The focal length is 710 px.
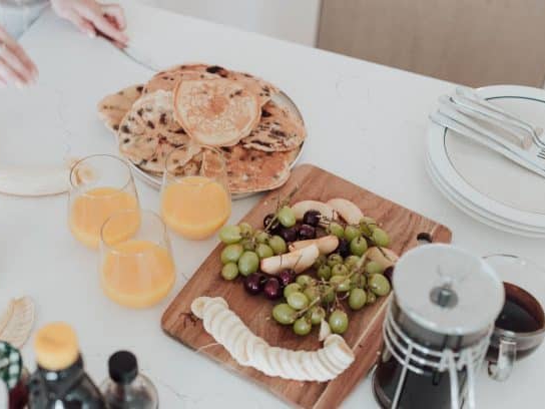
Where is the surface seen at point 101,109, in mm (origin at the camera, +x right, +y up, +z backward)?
(-322, 179, -1325)

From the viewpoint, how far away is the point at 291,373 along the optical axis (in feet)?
3.06

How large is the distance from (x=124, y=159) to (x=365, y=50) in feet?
5.68

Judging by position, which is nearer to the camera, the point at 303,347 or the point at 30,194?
the point at 303,347

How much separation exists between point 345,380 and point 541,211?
19.3 inches

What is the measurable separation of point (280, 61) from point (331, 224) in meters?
0.55

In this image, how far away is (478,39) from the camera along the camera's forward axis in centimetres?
256

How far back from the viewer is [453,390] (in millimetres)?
768

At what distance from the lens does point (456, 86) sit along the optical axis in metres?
1.45

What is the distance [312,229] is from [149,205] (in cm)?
29

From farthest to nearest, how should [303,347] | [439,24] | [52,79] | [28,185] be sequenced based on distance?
[439,24], [52,79], [28,185], [303,347]

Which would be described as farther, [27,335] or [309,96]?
[309,96]

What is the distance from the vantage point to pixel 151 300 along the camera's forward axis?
1024mm

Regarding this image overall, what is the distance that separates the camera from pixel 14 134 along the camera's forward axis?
1.31 metres

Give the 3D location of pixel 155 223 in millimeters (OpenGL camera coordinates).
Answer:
(-172, -27, -1038)

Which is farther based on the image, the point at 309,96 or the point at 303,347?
the point at 309,96

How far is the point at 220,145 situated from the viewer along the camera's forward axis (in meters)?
1.26

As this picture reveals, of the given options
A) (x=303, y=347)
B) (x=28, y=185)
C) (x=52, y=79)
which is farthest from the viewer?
(x=52, y=79)

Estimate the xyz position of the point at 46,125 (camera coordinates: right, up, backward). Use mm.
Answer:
(-430, 150, -1336)

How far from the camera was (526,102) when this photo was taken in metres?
1.40

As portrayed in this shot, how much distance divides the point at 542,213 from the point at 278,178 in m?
0.45

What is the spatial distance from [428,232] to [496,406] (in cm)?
31

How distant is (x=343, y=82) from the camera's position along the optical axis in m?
1.50
